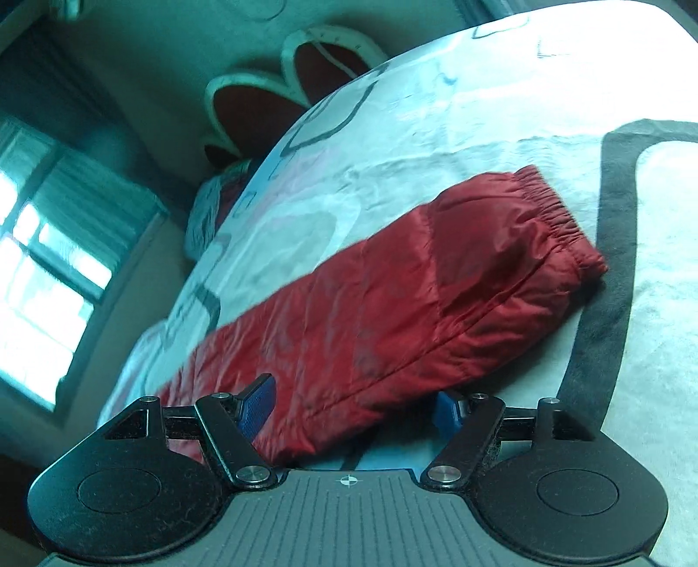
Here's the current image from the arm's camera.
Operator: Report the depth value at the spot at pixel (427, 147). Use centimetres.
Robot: 26.2
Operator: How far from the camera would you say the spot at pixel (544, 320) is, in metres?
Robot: 0.117
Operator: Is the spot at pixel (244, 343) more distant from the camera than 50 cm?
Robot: No.
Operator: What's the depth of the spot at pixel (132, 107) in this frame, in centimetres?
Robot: 139.7
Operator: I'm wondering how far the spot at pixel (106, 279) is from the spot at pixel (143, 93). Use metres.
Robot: 1.166
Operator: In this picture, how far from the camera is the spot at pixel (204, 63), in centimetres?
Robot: 106.6
